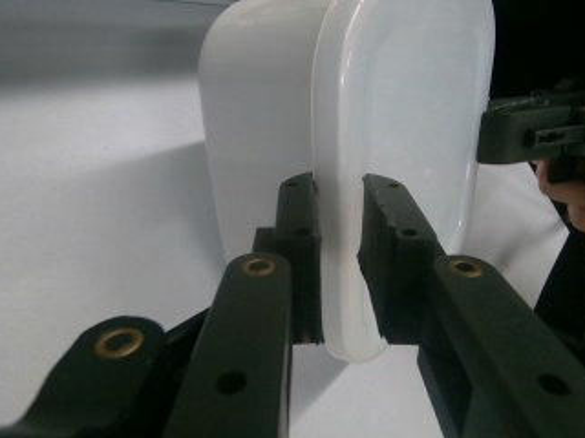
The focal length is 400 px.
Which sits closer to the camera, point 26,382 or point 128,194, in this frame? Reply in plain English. point 26,382
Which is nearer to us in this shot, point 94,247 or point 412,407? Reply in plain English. Going with point 94,247.
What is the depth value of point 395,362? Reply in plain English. Its depth is about 21.2cm.
